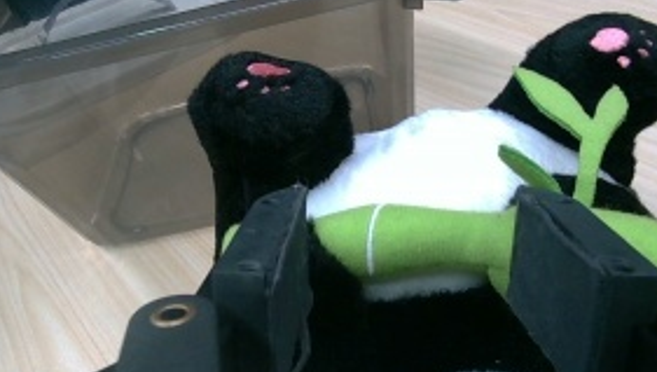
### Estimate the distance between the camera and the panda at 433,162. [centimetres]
14.4 cm

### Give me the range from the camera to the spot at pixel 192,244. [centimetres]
28.6 cm

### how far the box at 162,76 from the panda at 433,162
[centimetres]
12.6 cm

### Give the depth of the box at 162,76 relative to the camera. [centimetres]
21.4 cm

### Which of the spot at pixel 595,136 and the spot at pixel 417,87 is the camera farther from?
The spot at pixel 417,87

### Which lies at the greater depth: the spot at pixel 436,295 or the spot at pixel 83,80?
The spot at pixel 83,80

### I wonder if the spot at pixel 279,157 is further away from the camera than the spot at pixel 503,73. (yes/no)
No

